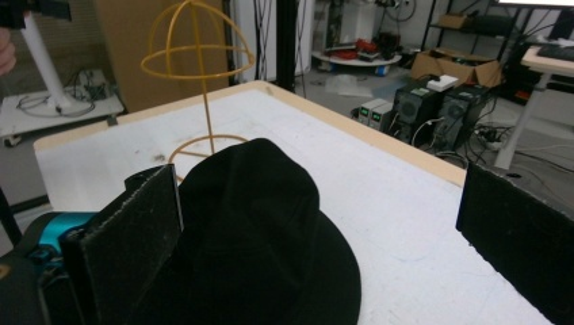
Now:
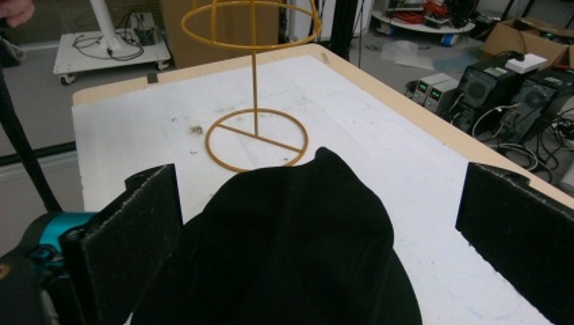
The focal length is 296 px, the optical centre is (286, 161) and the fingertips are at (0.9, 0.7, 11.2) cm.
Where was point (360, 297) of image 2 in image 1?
[296, 234]
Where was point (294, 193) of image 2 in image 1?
[236, 161]
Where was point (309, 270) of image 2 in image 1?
[255, 216]
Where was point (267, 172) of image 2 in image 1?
[219, 155]
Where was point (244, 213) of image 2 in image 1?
[205, 188]
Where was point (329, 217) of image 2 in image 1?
[267, 181]
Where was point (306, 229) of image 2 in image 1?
[251, 189]
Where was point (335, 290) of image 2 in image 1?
[276, 229]
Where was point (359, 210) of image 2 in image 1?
[289, 176]
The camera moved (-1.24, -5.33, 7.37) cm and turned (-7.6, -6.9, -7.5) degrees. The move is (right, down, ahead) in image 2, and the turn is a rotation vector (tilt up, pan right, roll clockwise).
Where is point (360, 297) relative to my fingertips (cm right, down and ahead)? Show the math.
Match in image 1: (296, 234)
Lens distortion: small
Without the rotation = (296, 234) rotated by (7.6, 6.9, 7.5) degrees = (324, 197)
Shift in y = 197 - 297 = -100 px
Pixels from centre = 197 - 161 = 36 px
Depth = (focal length * move down - pixels from centre * move ahead) / shift = (296 * (-5.33) - 36 * 7.37) / (-100) = (-1577.68 - 265.32) / (-100) = -1843 / (-100) = 18.4 cm
Right of the camera = (x - centre x) * depth / focal length = (360 - 286) * 18.4 / 296 = 4.6 cm
Down from the camera = (y - centre y) * depth / focal length = (297 - 161) * 18.4 / 296 = 8.5 cm
Offset = (right, down, depth) - fingertips = (4.6, 8.5, 18.4) - (0.9, 0.7, 11.2) = (3.7, 7.8, 7.2) cm
If I closed now, would that point be between the fingertips? no
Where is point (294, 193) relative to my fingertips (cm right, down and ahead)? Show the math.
Match in image 1: (236, 161)
Lens distortion: small
Without the rotation = (236, 161) rotated by (7.6, 6.9, 7.5) degrees = (275, 118)
Shift in y = 118 - 193 = -75 px
Pixels from centre = 118 - 161 = -43 px
Depth = (focal length * move down - pixels from centre * move ahead) / shift = (296 * (-5.33) - (-43) * 7.37) / (-75) = (-1577.68 - (-316.91)) / (-75) = -1260.77 / (-75) = 16.8 cm
Right of the camera = (x - centre x) * depth / focal length = (294 - 286) * 16.8 / 296 = 0.5 cm
Down from the camera = (y - centre y) * depth / focal length = (193 - 161) * 16.8 / 296 = 1.8 cm
Offset = (right, down, depth) - fingertips = (0.5, 1.8, 16.8) - (0.9, 0.7, 11.2) = (-0.4, 1.1, 5.6) cm
If I closed now, would that point be between the fingertips? no
